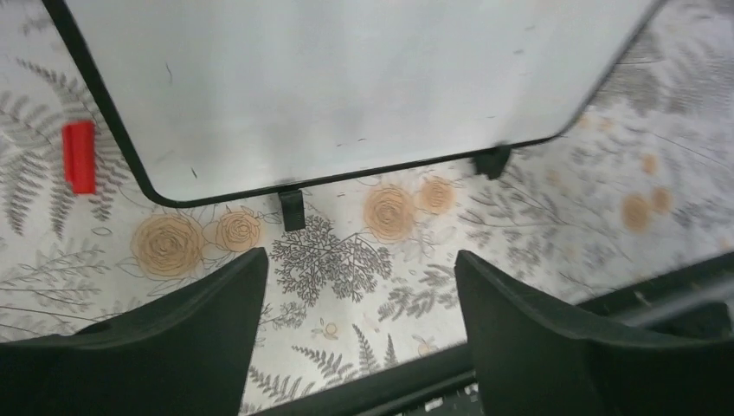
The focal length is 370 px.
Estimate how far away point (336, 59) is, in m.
0.17
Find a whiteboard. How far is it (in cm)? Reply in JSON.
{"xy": [346, 77], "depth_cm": 17.8}
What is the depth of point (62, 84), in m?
0.21
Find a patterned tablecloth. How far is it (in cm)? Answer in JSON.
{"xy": [346, 261], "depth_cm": 26.0}
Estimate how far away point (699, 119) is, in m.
0.41
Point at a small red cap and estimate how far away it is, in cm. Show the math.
Position in the image: (80, 156)
Endpoints: (78, 121), (80, 193)
Apparent size = sqrt((80 - 78)^2 + (193 - 121)^2) = 72 px
True size: about 4.1 cm
Distance = focal length * true size / apparent size = 370 * 4.1 / 72 = 21.1 cm
